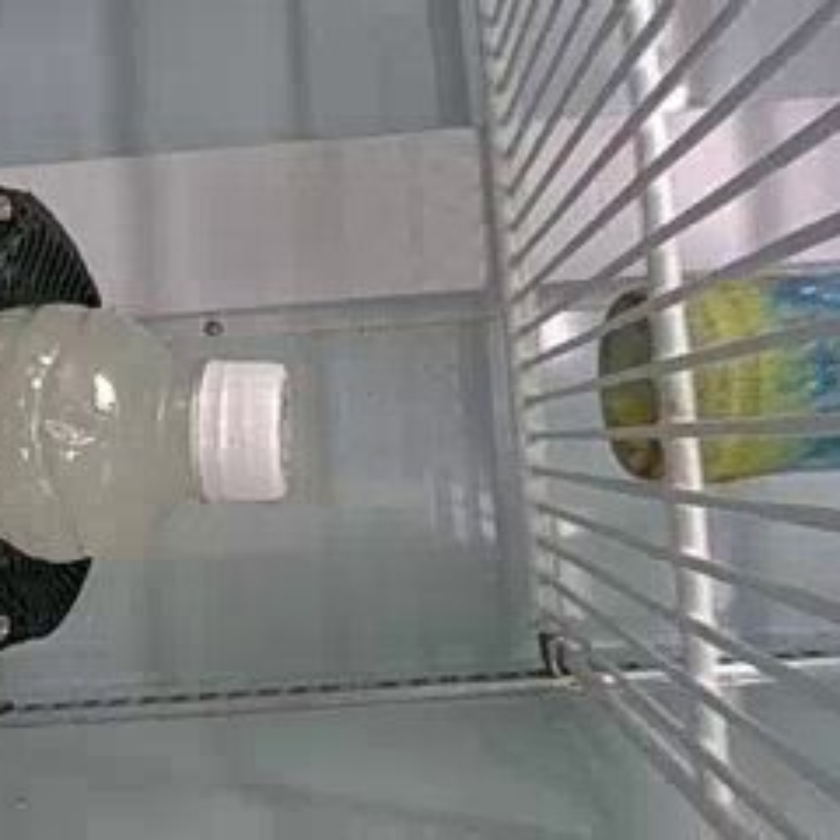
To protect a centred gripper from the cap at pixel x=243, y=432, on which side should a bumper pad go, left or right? Left
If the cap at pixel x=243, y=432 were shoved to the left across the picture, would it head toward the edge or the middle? The edge
